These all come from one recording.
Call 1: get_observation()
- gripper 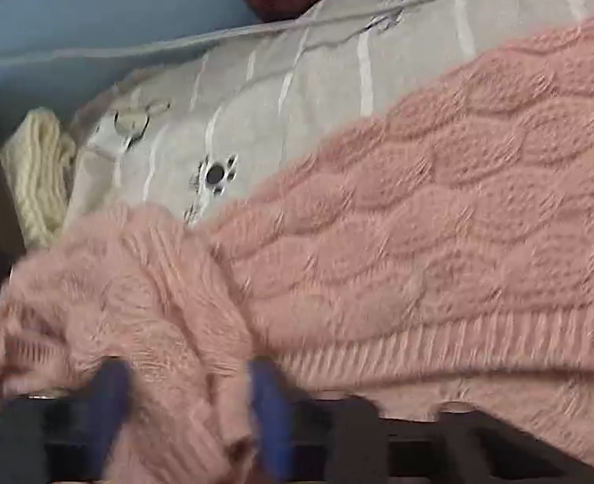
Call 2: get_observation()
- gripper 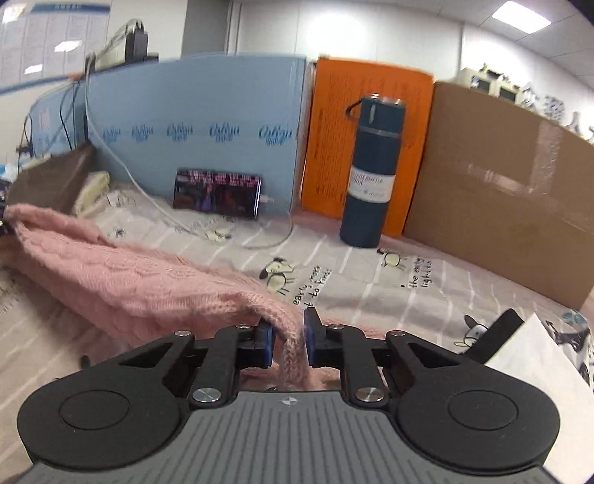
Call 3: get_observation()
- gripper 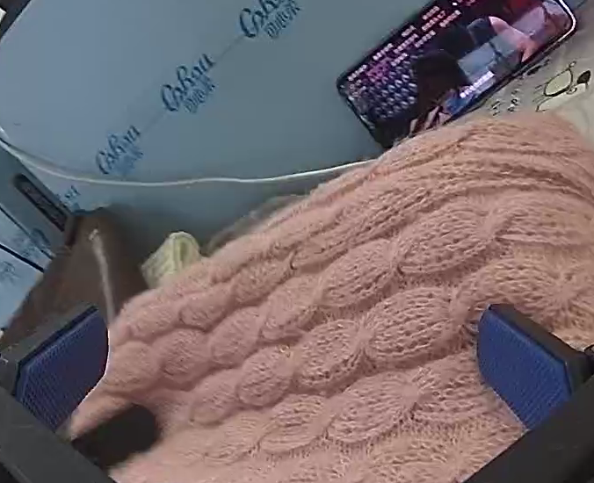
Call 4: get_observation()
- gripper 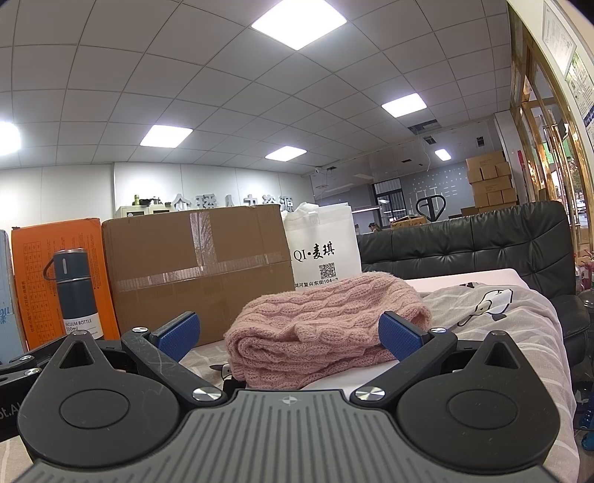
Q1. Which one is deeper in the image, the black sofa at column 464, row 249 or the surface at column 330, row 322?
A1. The black sofa at column 464, row 249 is farther.

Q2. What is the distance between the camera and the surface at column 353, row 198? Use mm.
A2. Roughly 5663 mm from the viewpoint.

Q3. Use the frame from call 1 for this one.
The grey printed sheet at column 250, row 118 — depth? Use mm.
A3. Close to 271 mm.

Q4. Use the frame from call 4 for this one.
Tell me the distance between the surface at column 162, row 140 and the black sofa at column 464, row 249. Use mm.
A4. It's about 3620 mm.

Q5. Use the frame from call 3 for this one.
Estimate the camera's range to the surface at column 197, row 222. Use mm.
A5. 523 mm from the camera.

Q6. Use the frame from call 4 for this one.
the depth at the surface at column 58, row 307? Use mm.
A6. Roughly 348 mm.

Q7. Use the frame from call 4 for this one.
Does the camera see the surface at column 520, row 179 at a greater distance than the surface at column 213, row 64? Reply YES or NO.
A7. YES.

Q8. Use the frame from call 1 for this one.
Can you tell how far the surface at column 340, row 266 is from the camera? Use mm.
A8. Roughly 162 mm from the viewpoint.

